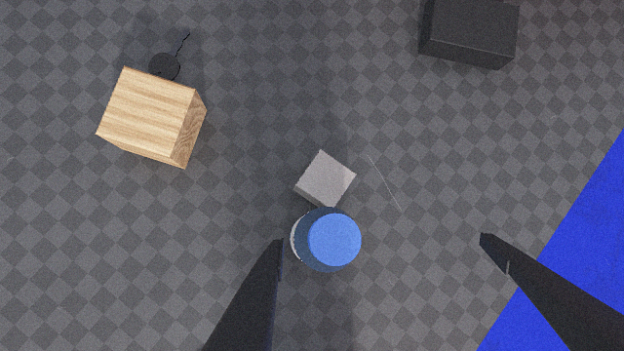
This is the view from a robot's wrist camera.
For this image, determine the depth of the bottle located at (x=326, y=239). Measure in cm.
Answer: About 22.6 cm.
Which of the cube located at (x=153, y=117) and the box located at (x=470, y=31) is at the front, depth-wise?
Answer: The cube.
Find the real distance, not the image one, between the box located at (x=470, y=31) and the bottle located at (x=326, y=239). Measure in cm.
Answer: About 24.6 cm.
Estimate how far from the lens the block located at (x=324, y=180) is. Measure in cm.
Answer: About 31.3 cm.
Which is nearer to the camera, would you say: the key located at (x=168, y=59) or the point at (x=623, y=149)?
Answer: The key located at (x=168, y=59).
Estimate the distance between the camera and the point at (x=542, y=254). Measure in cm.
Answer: About 132.0 cm.
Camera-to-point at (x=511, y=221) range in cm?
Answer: About 36.1 cm.
